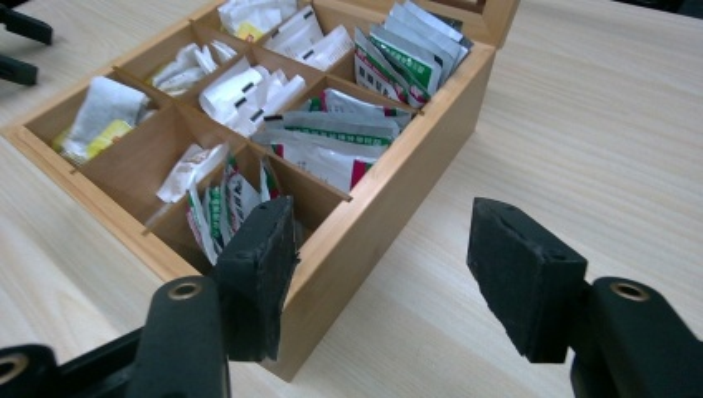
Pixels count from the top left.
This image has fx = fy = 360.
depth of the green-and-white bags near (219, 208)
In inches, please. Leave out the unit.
6.8
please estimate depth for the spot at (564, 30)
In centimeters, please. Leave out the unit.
36.3
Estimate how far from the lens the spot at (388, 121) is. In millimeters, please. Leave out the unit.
196
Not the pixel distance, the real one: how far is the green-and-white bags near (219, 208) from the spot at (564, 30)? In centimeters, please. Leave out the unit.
38.1
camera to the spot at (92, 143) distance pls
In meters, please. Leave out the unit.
0.231
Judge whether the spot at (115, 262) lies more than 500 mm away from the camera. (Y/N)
N.
